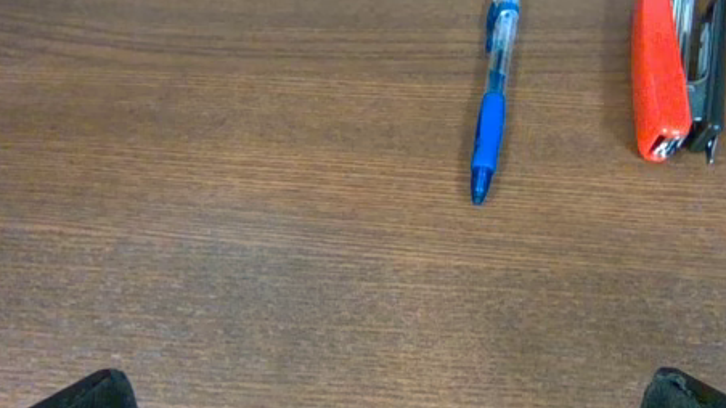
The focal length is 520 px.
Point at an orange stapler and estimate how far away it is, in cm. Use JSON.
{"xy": [677, 79], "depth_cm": 22.6}
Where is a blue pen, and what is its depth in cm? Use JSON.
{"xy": [501, 16], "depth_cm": 26.7}
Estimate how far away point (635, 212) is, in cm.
22.2
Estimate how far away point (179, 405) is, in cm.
19.6
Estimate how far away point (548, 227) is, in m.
0.221
